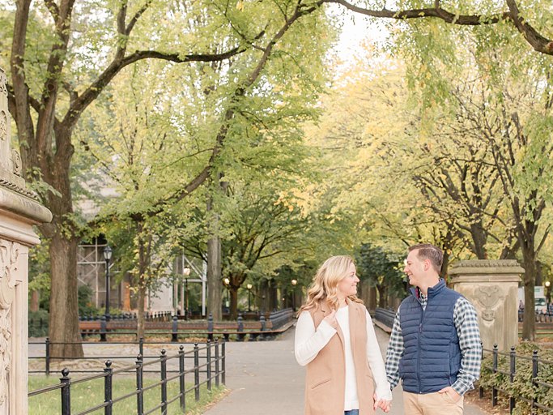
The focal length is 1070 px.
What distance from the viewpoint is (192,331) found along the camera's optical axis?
44.0 m

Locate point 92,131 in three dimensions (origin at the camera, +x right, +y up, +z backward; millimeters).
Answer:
(-8170, 3392, -48235)

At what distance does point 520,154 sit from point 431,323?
21625mm

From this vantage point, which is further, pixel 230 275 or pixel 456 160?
pixel 230 275

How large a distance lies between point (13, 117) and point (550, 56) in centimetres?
1354

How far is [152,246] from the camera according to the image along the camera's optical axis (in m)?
44.4

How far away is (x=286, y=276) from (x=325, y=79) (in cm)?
3778

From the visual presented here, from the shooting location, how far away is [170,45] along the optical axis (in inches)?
1066

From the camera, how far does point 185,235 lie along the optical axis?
147 ft

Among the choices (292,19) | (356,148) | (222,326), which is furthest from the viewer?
(222,326)

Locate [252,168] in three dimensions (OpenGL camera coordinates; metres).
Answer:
(-0.63, 1.03, -27.98)

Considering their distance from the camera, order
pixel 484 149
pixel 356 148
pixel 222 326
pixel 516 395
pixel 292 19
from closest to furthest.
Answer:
pixel 516 395
pixel 292 19
pixel 484 149
pixel 356 148
pixel 222 326

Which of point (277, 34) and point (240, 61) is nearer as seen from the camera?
point (277, 34)

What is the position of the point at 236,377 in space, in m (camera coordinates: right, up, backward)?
(-0.92, -3.99, -25.37)

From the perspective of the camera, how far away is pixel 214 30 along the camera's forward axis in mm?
25779

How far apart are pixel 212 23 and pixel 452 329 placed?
1933 centimetres

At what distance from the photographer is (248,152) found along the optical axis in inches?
1077

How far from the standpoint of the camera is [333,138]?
121 ft

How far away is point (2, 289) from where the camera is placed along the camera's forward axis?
24.9 ft

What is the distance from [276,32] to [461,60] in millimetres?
4571

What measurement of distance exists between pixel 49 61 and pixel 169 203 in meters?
5.40

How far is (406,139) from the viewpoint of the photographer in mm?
30945
